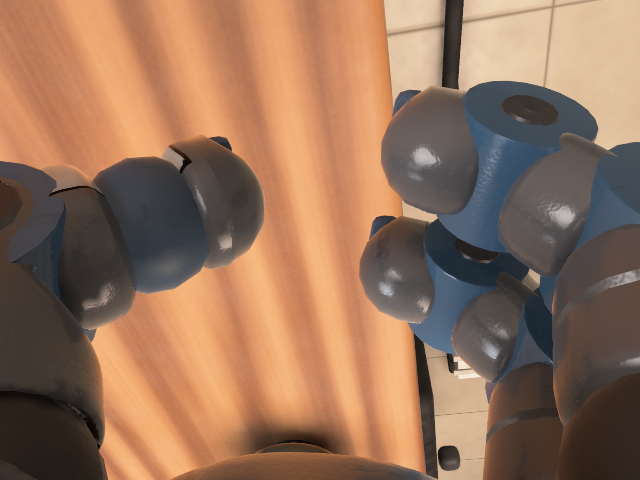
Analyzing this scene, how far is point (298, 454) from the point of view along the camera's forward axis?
0.047m

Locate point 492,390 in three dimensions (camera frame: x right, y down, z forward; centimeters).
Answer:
(3.3, 2.9, 10.4)

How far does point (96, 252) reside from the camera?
0.261 ft

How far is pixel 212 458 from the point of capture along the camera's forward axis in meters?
0.427

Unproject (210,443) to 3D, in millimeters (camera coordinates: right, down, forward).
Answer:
(-83, 155, 412)

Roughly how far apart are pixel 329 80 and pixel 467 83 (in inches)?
34.39

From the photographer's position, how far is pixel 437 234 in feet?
0.354

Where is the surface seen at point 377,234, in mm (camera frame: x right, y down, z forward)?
(12, -1, 114)

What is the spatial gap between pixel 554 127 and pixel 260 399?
325 millimetres

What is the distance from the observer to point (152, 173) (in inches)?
3.48

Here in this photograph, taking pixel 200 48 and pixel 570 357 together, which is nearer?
pixel 570 357

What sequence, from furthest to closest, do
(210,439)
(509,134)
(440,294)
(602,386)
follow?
1. (210,439)
2. (440,294)
3. (509,134)
4. (602,386)

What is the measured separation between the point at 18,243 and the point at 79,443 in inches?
1.13

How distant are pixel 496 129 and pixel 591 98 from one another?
1.106 meters

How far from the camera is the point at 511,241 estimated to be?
0.084m

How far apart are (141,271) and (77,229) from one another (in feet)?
0.042

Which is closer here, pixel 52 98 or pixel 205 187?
pixel 205 187

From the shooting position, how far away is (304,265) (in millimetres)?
288

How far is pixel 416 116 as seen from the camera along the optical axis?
0.285 feet

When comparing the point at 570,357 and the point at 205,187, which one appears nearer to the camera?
the point at 570,357

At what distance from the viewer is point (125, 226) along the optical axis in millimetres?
84

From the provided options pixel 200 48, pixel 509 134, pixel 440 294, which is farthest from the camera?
pixel 200 48

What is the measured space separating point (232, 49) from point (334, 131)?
0.054 metres
